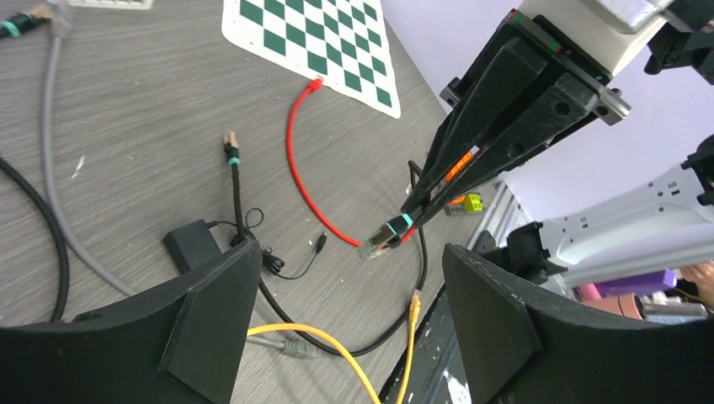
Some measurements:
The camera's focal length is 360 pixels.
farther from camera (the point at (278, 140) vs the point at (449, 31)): The point at (449, 31).
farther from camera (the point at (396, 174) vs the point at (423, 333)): The point at (396, 174).
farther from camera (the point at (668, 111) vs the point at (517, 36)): The point at (668, 111).
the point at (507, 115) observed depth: 21 centimetres.
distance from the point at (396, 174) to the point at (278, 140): 22 centimetres.
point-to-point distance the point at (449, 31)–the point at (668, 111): 43 centimetres.
